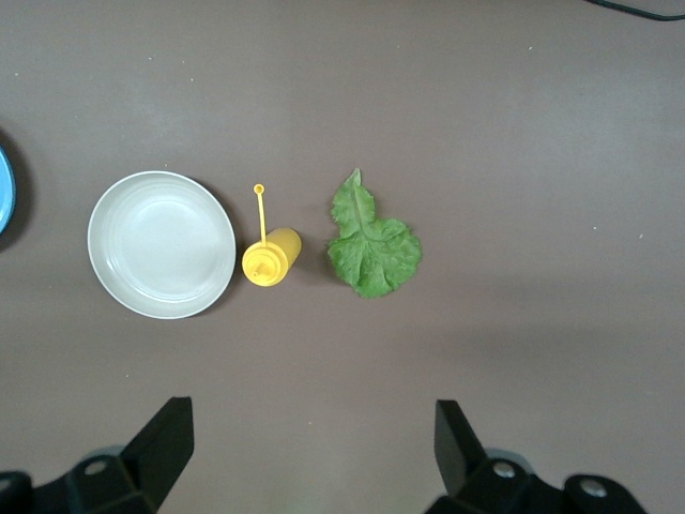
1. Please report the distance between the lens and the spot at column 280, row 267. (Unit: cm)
42.2
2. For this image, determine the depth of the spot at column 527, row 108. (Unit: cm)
53.2
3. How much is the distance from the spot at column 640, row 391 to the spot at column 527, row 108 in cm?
44.2
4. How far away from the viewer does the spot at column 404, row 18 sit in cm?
51.4
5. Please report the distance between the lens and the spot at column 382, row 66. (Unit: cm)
52.5
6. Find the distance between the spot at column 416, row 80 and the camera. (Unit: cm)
52.8
